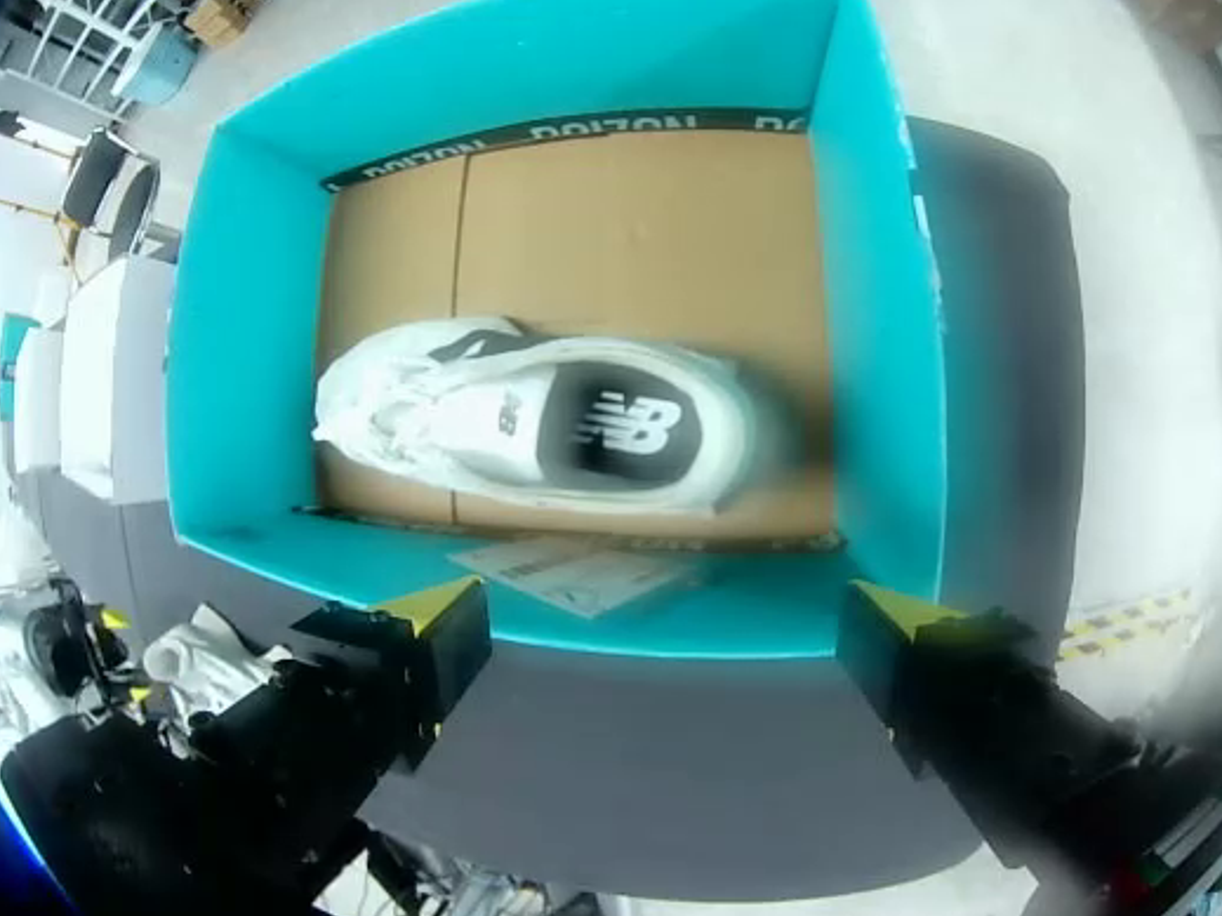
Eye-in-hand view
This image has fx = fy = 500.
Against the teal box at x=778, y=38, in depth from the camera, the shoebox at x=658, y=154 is farther.
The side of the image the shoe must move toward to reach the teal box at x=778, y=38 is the right.
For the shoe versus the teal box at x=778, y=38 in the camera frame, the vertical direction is down.
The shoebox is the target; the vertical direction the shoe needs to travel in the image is up.
